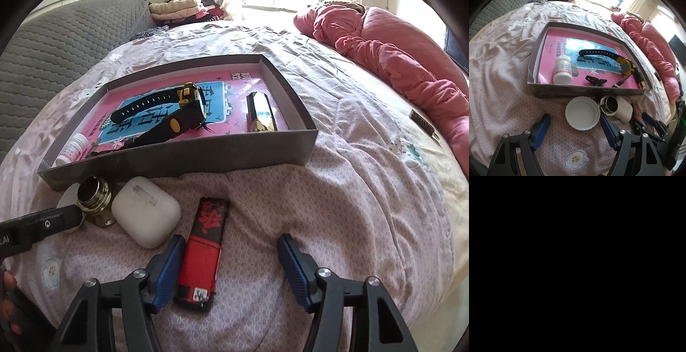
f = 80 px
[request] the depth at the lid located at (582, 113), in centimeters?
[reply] 11.4 cm
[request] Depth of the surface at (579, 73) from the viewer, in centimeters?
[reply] 14.9 cm
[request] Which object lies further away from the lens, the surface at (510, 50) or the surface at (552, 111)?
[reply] the surface at (510, 50)
